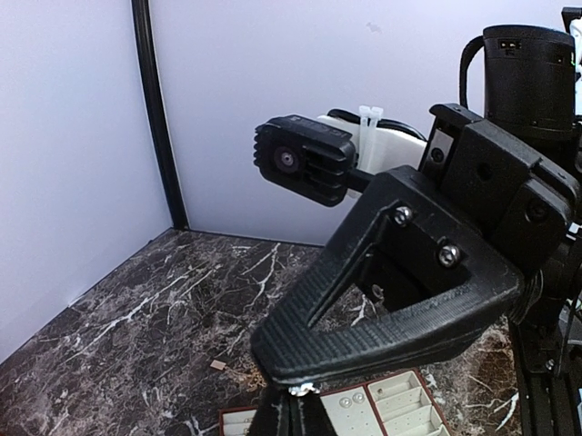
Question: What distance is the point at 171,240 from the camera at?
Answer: About 67.5 cm from the camera.

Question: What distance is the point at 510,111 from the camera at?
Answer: About 12.3 cm from the camera.

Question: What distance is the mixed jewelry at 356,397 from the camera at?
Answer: About 27.0 cm from the camera.

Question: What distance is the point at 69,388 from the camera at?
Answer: About 31.1 cm from the camera.

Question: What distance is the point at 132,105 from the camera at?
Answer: About 62.7 cm from the camera.

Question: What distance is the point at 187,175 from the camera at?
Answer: About 74.7 cm from the camera.

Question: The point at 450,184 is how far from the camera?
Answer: The camera is 9.9 cm from the point at 450,184.

